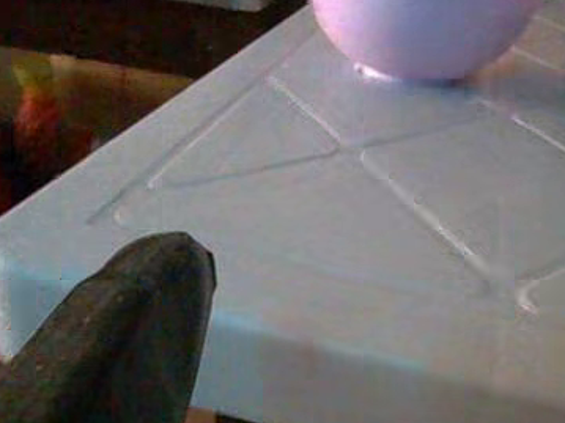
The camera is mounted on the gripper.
[request] how far away is the spot at pixel [260, 316] from the camera in this shot
Answer in a sentence.
[reply] Relative to the camera, the spot at pixel [260, 316] sits at a depth of 0.165 metres.
[request] what is distance of the spot at pixel [450, 43] to the camera
Answer in a sentence.
[reply] The spot at pixel [450, 43] sits 0.328 metres from the camera.
[request] What depth does the camera see the spot at pixel [499, 387] at? Answer in a sentence.
[reply] The spot at pixel [499, 387] is at a depth of 0.146 metres.
[request] Is the spot at pixel [389, 386] farther from the camera than the spot at pixel [502, 66], or is it the other way around? Answer in a sentence.
[reply] Of the spot at pixel [389, 386] and the spot at pixel [502, 66], the one farther from the camera is the spot at pixel [502, 66].
[request] Verify: the spot at pixel [232, 332] has smaller depth from the camera than the spot at pixel [213, 112]. (Y/N)
[reply] Y
